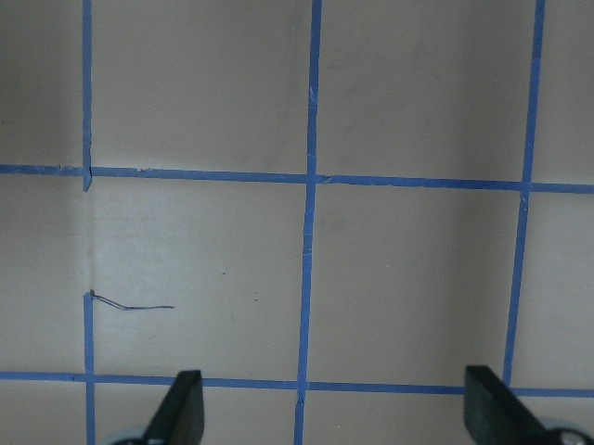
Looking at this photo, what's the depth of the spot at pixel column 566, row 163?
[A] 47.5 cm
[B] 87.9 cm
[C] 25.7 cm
[A]
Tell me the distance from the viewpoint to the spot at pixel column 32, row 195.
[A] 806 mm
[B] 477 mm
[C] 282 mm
[B]
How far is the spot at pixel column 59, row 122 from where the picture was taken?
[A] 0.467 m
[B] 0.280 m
[A]
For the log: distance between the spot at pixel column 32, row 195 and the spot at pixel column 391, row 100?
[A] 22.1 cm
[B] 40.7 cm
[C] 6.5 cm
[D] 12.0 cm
[B]
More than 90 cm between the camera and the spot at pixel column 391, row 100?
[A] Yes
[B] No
[B]
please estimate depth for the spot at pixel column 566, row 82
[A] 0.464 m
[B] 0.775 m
[A]
